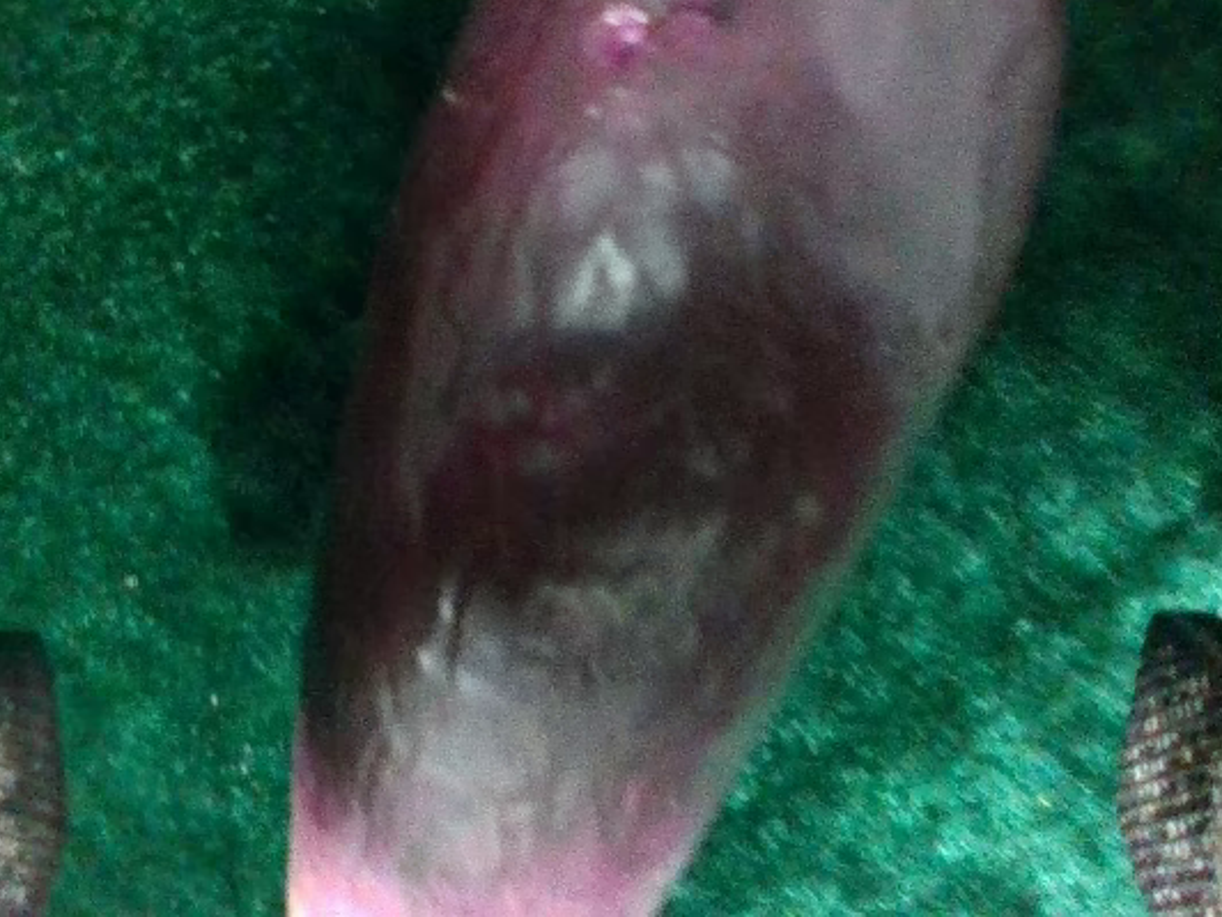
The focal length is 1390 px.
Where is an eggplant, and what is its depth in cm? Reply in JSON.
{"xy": [687, 389], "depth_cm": 9.5}
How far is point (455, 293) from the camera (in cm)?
9.8
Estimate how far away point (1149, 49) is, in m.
0.13
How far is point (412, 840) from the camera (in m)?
0.11
